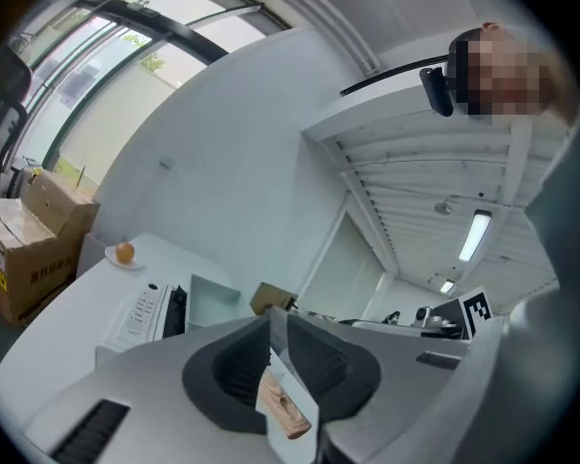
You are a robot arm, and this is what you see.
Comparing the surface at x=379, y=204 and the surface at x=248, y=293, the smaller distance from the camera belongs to the surface at x=248, y=293.
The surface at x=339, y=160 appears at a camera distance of 1.81 m.
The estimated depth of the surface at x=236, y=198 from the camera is 1.25 m.
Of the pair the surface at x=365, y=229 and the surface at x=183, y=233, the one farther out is the surface at x=365, y=229.
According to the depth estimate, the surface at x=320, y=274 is 2.42 m from the camera.
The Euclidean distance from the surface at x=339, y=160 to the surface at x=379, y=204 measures 1.12 m.
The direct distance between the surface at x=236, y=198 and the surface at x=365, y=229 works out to 2.48 m.
